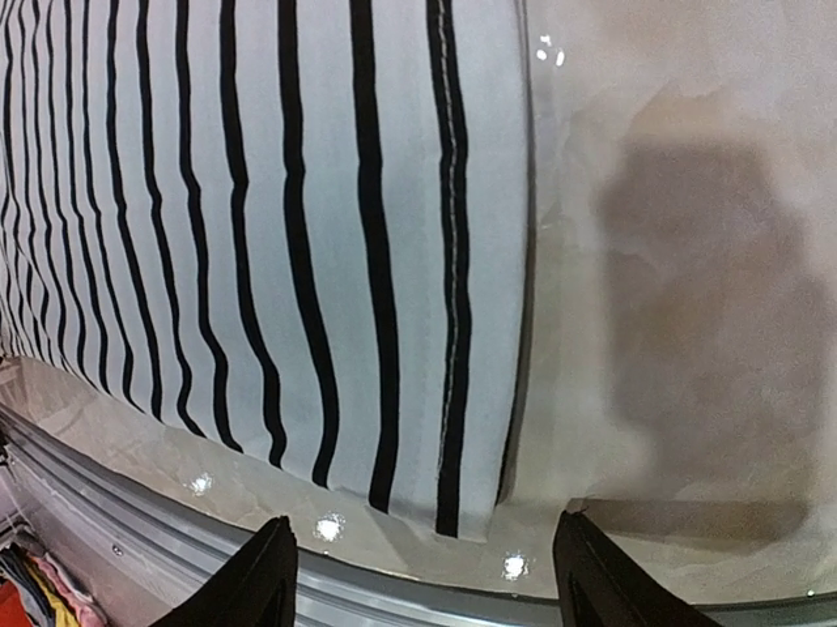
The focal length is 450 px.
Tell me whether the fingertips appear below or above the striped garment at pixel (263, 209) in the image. Below.
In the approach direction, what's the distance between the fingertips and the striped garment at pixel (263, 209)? About 3.8 cm.
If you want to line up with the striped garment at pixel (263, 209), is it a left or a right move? Left.
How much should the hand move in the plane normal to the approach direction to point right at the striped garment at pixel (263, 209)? 3.8 cm to the left, then 6.7 cm up.
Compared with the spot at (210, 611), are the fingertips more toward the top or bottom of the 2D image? Top.
